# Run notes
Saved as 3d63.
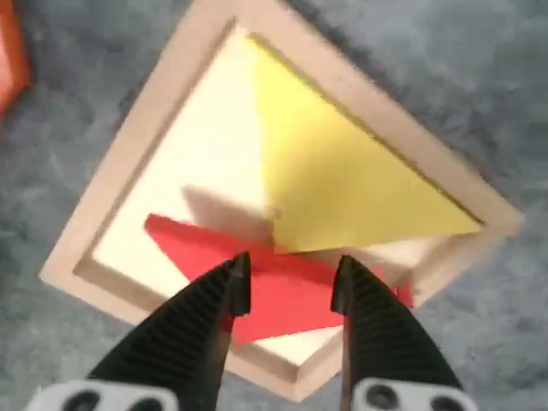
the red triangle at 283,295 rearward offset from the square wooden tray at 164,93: 4 centimeters
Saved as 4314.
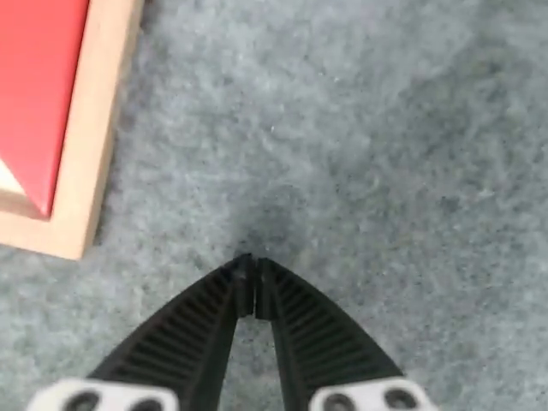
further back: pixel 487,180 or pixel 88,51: Pixel 487,180
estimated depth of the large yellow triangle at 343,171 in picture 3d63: 12 centimeters
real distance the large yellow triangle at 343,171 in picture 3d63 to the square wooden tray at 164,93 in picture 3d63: 6 centimeters
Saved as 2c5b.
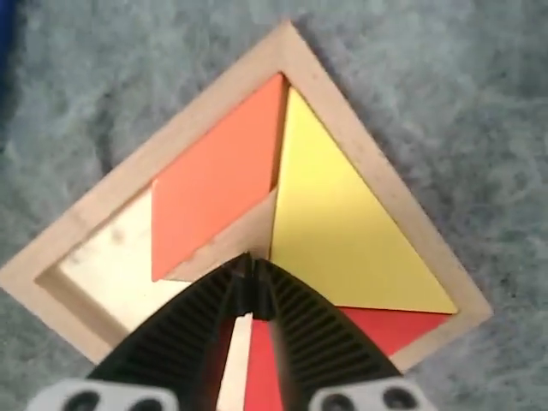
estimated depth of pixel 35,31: 11 centimeters
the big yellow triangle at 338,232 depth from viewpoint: 12 centimeters
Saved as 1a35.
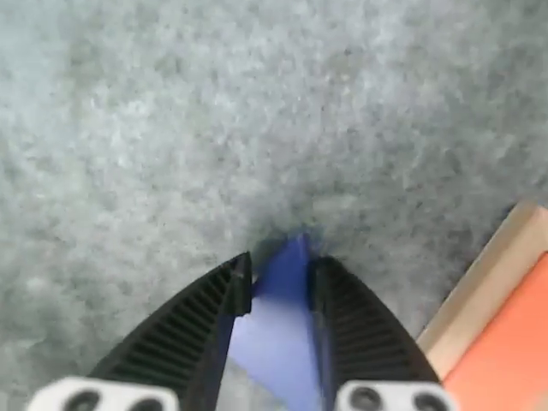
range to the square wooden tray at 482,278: 11 centimeters
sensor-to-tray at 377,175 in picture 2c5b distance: 12 centimeters
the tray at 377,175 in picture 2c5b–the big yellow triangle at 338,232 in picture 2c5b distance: 2 centimeters
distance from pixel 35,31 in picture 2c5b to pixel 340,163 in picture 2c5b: 9 centimeters
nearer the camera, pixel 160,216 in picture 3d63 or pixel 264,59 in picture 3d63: Pixel 264,59 in picture 3d63
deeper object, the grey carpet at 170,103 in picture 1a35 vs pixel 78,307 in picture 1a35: Pixel 78,307 in picture 1a35
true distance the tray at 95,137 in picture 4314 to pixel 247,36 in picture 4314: 5 centimeters
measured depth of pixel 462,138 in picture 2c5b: 12 centimeters
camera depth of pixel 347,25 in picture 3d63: 11 centimeters
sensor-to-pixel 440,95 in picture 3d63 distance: 11 centimeters
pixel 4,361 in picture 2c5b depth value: 14 centimeters
